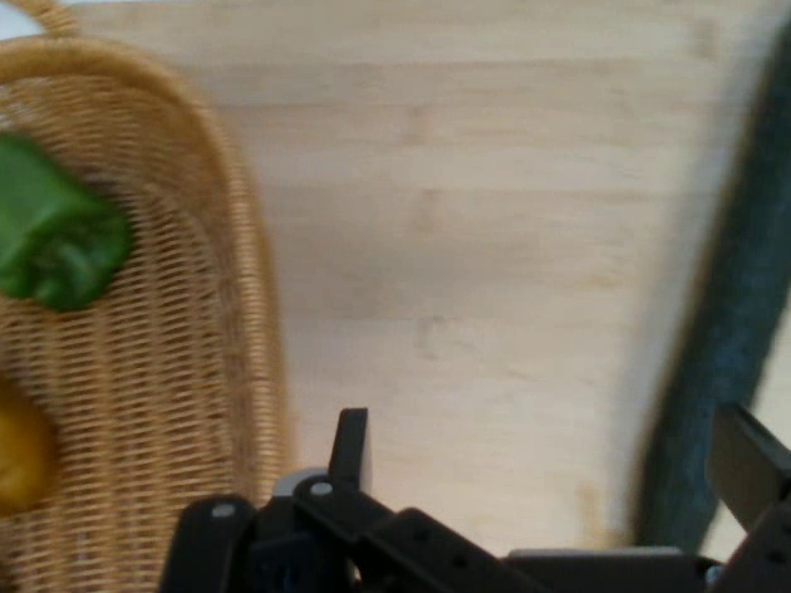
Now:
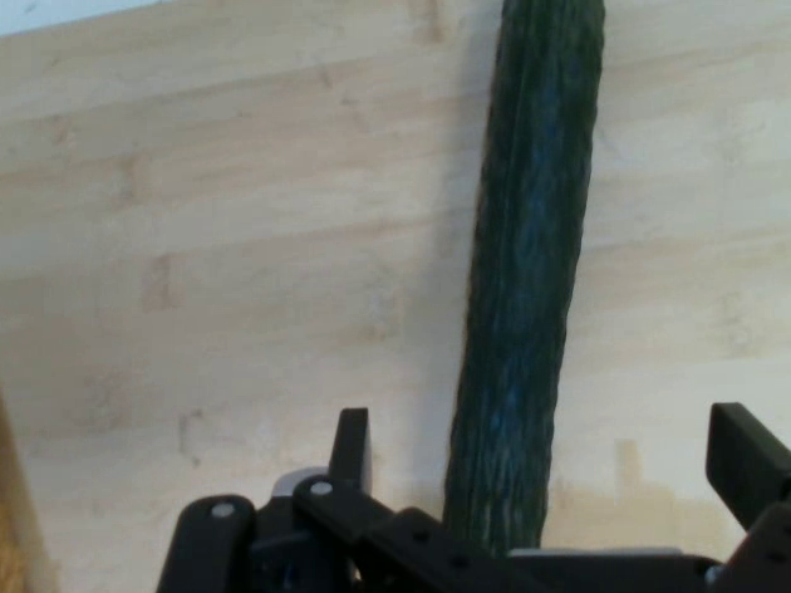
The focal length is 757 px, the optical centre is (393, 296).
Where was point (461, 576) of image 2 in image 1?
on the gripper
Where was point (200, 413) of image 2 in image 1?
[441, 320]
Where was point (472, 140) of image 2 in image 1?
[724, 139]
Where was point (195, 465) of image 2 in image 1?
[431, 360]
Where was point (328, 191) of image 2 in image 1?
[585, 161]
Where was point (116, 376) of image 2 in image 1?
[375, 277]
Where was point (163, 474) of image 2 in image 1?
[401, 362]
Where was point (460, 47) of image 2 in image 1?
[725, 63]
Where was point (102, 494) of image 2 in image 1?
[347, 368]
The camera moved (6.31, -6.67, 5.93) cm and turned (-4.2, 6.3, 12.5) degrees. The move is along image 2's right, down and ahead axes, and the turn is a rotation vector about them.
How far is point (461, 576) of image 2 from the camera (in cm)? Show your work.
Match in image 1: it moves with the camera, so can't triangulate
Estimated depth ~ 9.9 cm
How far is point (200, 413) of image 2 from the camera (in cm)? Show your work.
Match in image 1: (441, 320)
Lens distortion: small
Corrected for the turn = (441, 320) rotated by (4.2, -6.3, -12.5) degrees = (356, 263)
Shift in x = 356 - 200 = 156 px
Pixels from centre = 356 - 393 = -37 px
Depth = (focal length * move right - pixels from centre * move ahead) / shift = (757 * 6.31 - (-37) * 5.93) / 156 = (4776.67 - (-219.41)) / 156 = 4996.08 / 156 = 32.0 cm
